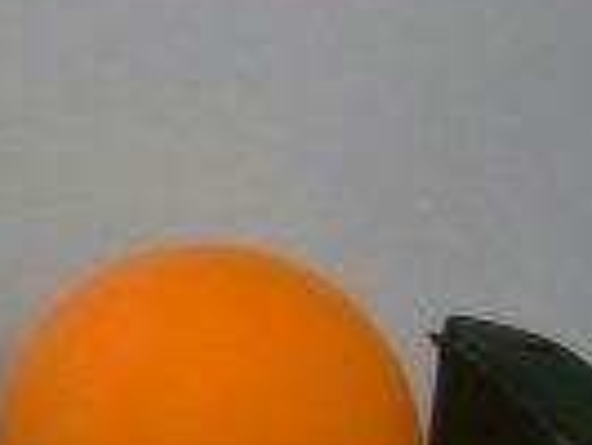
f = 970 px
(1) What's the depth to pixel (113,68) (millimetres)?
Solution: Approx. 153 millimetres
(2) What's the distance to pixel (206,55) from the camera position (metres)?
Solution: Approx. 0.159 metres
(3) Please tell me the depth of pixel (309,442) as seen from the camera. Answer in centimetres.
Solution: Approx. 7.9 centimetres
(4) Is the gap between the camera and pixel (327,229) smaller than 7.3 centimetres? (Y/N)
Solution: N
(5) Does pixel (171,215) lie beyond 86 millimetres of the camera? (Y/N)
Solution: Y
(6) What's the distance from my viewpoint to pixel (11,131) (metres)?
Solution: Approx. 0.140 metres
